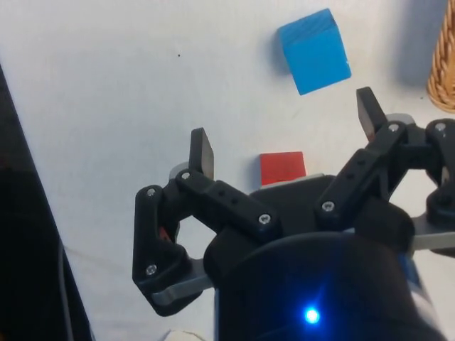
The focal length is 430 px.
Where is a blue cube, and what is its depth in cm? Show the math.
Pixel: (314, 50)
Edges: (302, 19), (327, 85)
Apparent size = sqrt((327 - 302)^2 + (85 - 19)^2) = 71 px
Physical size: about 6.7 cm
Distance from the camera = focal length * physical size / apparent size = 430 * 6.7 / 71 = 40.6 cm
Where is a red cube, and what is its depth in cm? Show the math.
Pixel: (282, 170)
Edges: (260, 170), (304, 165)
Apparent size = sqrt((304 - 260)^2 + (170 - 165)^2) = 44 px
Physical size: about 4.9 cm
Distance from the camera = focal length * physical size / apparent size = 430 * 4.9 / 44 = 47.9 cm
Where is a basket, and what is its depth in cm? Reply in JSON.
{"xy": [442, 67], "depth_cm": 37.2}
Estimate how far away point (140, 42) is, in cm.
42.9
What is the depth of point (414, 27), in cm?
40.9
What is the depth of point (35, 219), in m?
1.505
